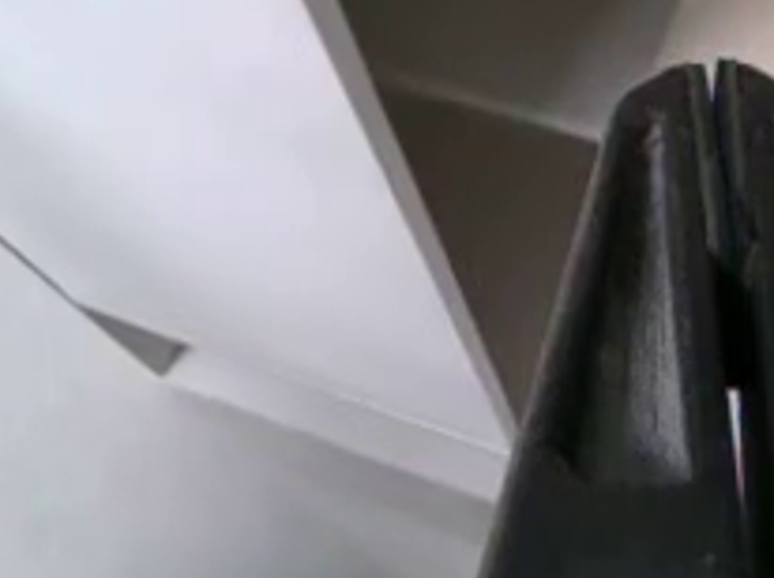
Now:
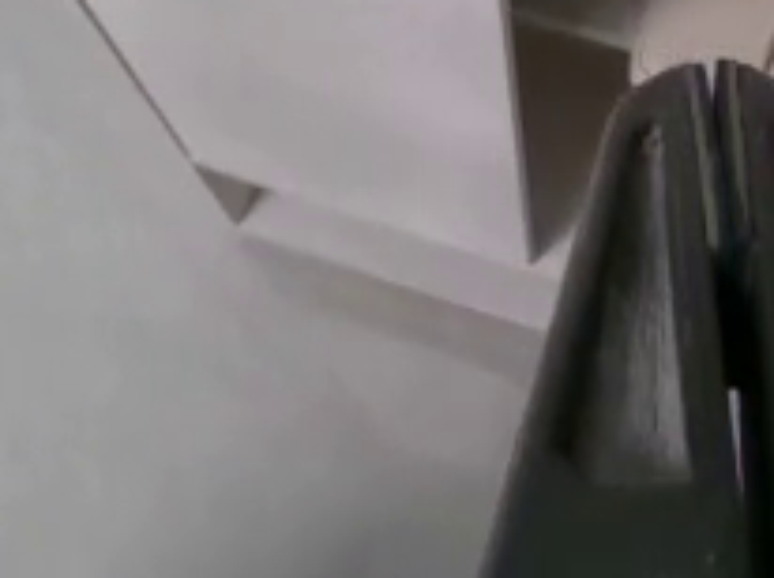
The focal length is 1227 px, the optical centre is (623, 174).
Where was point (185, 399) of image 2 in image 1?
out of view
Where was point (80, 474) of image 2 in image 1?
out of view
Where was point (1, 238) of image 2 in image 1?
out of view
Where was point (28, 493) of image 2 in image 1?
out of view
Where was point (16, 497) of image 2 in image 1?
out of view
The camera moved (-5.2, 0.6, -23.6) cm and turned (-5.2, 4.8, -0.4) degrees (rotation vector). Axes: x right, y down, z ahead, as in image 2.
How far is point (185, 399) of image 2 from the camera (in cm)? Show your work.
Match in image 1: out of view, so can't triangulate
Depth by eye ≈ 93.9 cm
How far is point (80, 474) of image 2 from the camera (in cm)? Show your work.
Match in image 1: out of view, so can't triangulate
Depth by eye ≈ 92.0 cm
